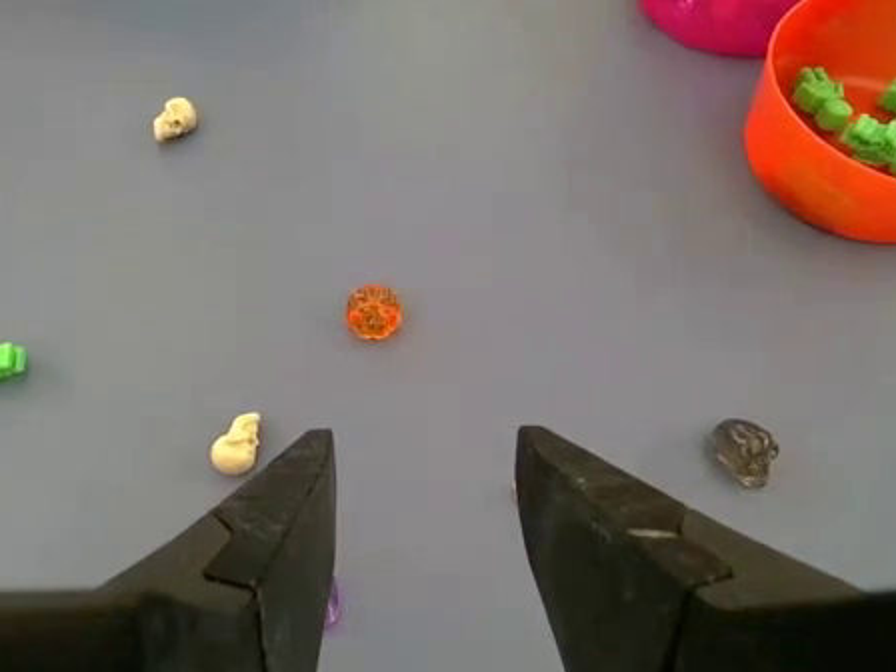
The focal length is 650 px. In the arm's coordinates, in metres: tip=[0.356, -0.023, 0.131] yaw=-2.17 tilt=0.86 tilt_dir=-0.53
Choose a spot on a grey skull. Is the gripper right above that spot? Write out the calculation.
Grey skull: at (741, 451)
Spot straight below the gripper: (420, 593)
Error right in the image ≈ 0.115 m
Error up in the image ≈ 0.046 m
Image right, in the arm's axes = (cos(yaw), sin(yaw)) = (cos(-2.17), sin(-2.17)) = (-0.564, -0.826)
Image up, in the arm's axes = (-sin(yaw), cos(yaw)) = (0.826, -0.564)
Move = error right × image right + error up × image up = 0.115 × (-0.564, -0.826) + 0.046 × (0.826, -0.564) = (-0.027, -0.121) m
New position = tip + move = (0.356, -0.023) + (-0.027, -0.121) = (0.329, -0.144) m
Length of the move = √((-0.027)² + (-0.121)²) = 0.124 m
Lined up (within 0.02 m)? 0.124 ≥ 0.02, so no
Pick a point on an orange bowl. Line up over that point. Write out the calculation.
Orange bowl: at (845, 191)
Spot straight below the gripper: (420, 593)
Error right in the image ≈ 0.169 m
Error up in the image ≈ 0.142 m
Image right, in the arm's axes = (cos(yaw), sin(yaw)) = (cos(-2.17), sin(-2.17)) = (-0.564, -0.826)
Image up, in the arm's axes = (-sin(yaw), cos(yaw)) = (0.826, -0.564)
Move = error right × image right + error up × image up = 0.169 × (-0.564, -0.826) + 0.142 × (0.826, -0.564) = (0.022, -0.220) m
New position = tip + move = (0.356, -0.023) + (0.022, -0.220) = (0.378, -0.243) m
Length of the move = √(0.022² + (-0.220)²) = 0.221 m
Already lined up (within 0.02 m)? 0.221 ≥ 0.02, so no
